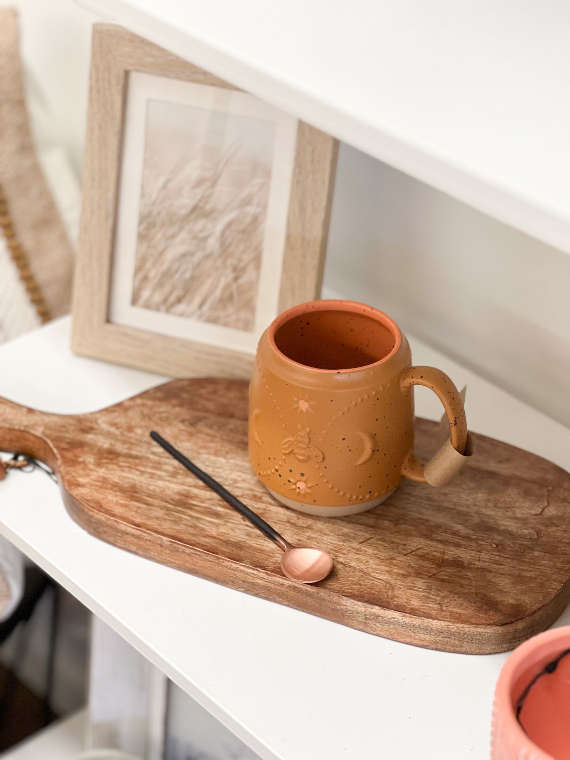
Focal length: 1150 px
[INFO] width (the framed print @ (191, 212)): 7 inches.
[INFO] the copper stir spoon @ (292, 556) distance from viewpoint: 26 inches.
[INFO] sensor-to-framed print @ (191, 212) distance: 32 inches.
